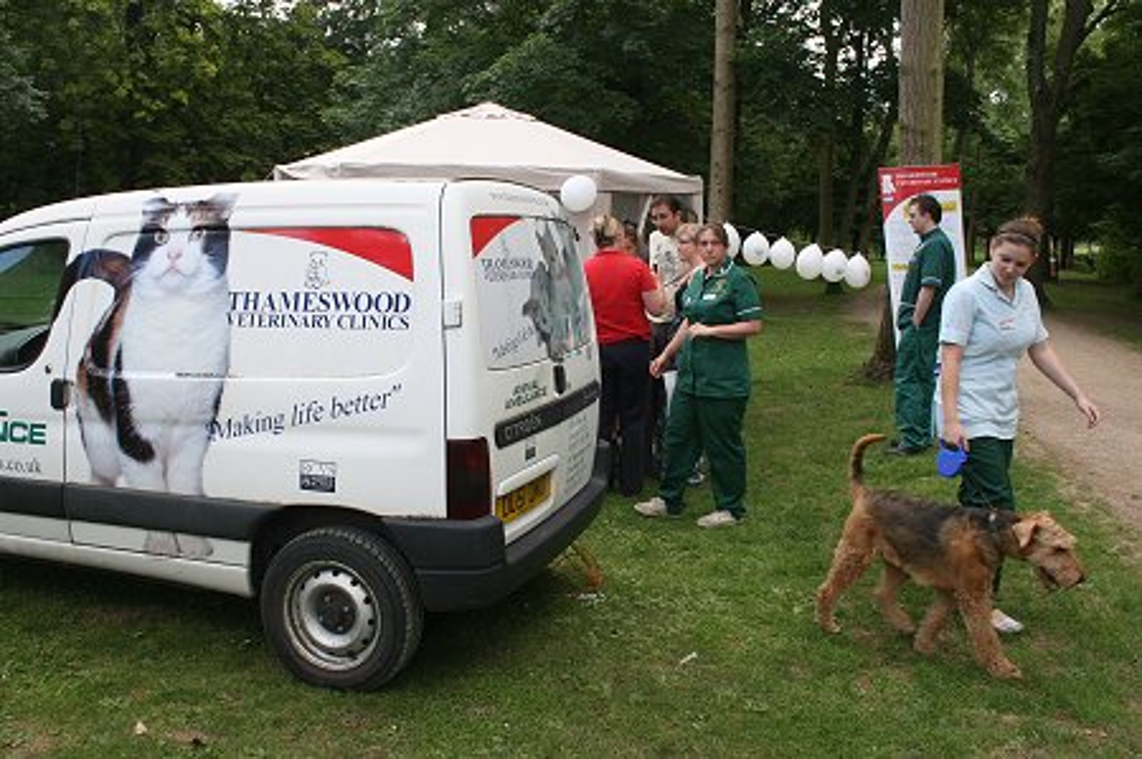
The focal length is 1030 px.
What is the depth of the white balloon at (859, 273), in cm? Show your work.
Opposite edges: (858, 252), (858, 289)
Real size ≈ 35.0 cm
Apparent size = 289 - 252 = 37 px
Distance = focal length × real size / apparent size = 1030 × 35.0 / 37 = 974.3 cm
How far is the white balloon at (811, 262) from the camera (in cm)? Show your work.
Opposite edges: (809, 244), (809, 280)
Real size ≈ 34.9 cm
Apparent size = 280 - 244 = 36 px
Distance = focal length × real size / apparent size = 1030 × 34.9 / 36 = 998.5 cm
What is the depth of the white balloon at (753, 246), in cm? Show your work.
Opposite edges: (756, 231), (756, 266)
Real size ≈ 34.4 cm
Apparent size = 266 - 231 = 35 px
Distance = focal length × real size / apparent size = 1030 × 34.4 / 35 = 1012.3 cm
